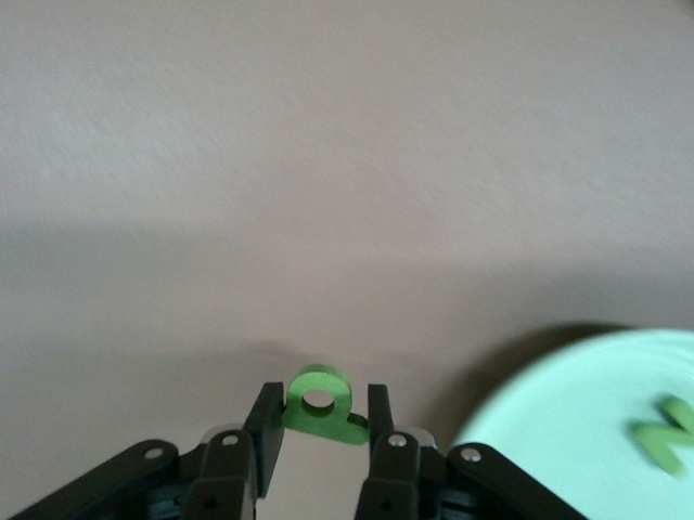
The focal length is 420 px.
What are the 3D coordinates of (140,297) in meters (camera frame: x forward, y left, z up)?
(0.206, 0.103, -0.016)

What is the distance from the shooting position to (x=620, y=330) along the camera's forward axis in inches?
8.33

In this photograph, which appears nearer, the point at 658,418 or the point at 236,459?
the point at 236,459

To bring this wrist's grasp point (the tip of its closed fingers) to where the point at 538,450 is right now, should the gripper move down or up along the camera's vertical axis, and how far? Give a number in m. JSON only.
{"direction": "down", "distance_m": 0.033}

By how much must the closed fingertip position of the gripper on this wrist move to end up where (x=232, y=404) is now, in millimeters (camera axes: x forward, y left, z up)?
(49, 50, -9)

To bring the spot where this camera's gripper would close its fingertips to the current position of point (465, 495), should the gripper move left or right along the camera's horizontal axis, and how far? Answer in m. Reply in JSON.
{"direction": "right", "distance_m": 0.039}

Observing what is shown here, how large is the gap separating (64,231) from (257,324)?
0.10 metres

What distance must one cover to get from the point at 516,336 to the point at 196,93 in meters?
0.20

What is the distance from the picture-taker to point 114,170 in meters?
0.20

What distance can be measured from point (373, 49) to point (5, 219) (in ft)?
0.63

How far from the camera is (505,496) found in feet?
0.31

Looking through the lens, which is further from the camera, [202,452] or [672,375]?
[672,375]

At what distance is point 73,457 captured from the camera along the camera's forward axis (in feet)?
0.70

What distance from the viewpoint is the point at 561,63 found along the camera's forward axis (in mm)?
196

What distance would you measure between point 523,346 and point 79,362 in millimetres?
223

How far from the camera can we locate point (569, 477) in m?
0.21

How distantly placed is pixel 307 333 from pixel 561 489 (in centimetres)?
15.5

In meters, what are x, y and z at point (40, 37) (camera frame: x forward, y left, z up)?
(0.191, 0.142, 0.104)

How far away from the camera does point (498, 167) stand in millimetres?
201

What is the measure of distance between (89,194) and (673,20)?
28.7cm

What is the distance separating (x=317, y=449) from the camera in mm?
216

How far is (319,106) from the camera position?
0.645ft

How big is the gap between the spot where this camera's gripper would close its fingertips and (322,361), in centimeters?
4.9

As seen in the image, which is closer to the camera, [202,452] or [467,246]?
[202,452]

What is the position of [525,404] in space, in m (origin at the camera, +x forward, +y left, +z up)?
(0.206, -0.086, -0.069)
